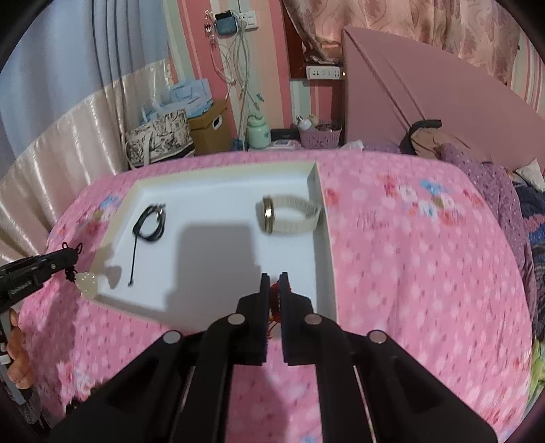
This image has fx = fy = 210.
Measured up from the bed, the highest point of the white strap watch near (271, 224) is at 37 millimeters.
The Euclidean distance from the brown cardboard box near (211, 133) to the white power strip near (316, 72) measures 525 millimeters.
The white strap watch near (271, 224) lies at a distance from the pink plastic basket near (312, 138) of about 774 millimeters.
